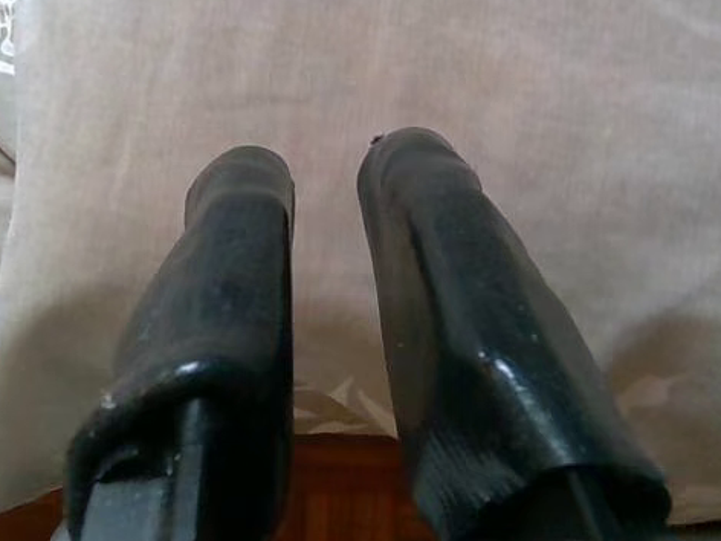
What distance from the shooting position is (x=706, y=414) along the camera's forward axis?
19.0cm

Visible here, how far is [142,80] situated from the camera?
16.4 cm

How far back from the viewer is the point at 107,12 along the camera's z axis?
6.46 inches

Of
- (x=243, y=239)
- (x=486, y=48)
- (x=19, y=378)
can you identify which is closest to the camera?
(x=243, y=239)

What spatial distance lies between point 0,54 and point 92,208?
0.073 metres

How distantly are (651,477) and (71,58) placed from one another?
0.571 ft

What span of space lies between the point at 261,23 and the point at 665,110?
0.365 feet

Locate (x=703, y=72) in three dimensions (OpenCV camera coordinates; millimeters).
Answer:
(92, -53, 165)

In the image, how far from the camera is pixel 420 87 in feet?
0.528

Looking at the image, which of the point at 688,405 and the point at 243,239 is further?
the point at 688,405

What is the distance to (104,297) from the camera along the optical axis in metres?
0.189

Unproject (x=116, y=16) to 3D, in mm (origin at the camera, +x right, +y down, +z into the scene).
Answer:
(-69, -72, 163)

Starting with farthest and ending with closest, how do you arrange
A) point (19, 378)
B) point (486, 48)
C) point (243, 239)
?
point (19, 378) → point (486, 48) → point (243, 239)

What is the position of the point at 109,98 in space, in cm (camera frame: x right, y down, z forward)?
(-7.2, -4.9, 16.6)

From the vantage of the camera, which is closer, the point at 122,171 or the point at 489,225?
the point at 489,225

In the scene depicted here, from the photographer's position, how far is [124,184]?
0.169 meters

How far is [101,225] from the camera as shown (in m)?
0.172

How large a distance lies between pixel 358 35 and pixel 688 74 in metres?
0.089

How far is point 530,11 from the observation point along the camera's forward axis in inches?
6.29

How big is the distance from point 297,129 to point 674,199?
0.104 m

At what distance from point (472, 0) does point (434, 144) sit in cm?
8.9

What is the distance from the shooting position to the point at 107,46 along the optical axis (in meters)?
0.165
